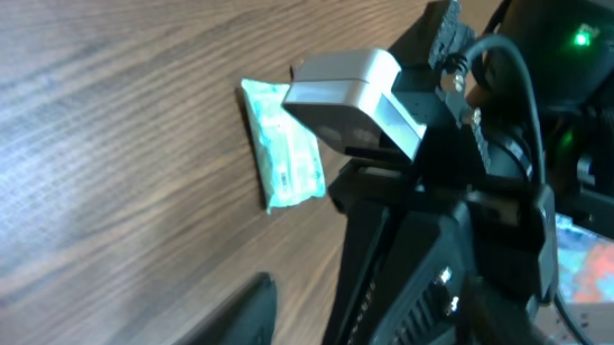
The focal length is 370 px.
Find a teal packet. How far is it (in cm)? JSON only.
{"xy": [285, 142], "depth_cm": 37.1}
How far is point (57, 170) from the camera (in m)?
0.24
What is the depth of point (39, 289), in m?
0.23
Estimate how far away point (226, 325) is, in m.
0.06
